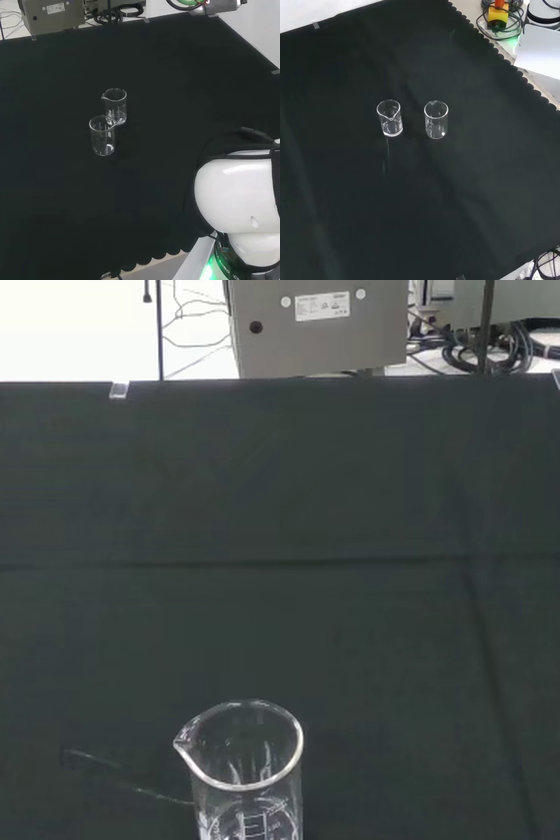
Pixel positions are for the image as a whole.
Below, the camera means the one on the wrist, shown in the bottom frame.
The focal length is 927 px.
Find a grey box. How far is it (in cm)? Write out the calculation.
Pixel: (314, 303)
Edge pixels: (230, 305), (405, 305)
Apparent size = 405 - 230 = 175 px
True size ≈ 37.3 cm
Depth = focal length · true size / apparent size = 927 · 37.3 / 175 = 197.6 cm
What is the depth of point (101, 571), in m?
0.798
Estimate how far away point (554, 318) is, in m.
2.346
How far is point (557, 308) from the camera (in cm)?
231.4
